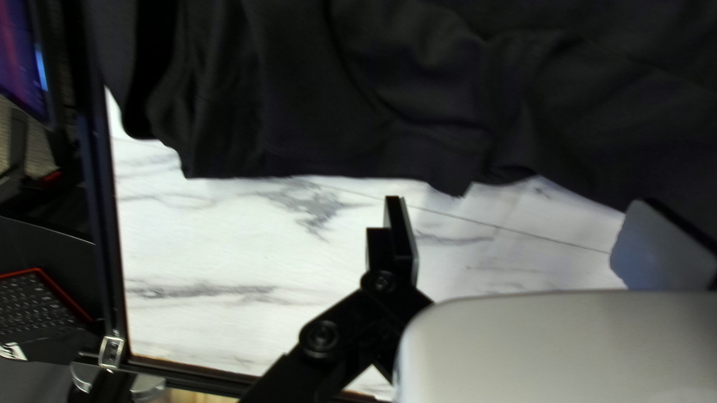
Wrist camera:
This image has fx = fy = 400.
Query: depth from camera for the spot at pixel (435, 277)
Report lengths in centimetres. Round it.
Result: Approx. 36 cm
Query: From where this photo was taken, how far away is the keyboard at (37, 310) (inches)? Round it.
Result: Approx. 26 in
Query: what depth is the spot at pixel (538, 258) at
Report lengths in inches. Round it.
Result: Approx. 14 in
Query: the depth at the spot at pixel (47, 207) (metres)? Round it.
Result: Approx. 0.88 m
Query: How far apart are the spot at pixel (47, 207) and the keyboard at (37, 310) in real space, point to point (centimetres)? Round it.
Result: Approx. 32 cm
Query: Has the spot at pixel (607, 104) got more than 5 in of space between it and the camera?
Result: Yep
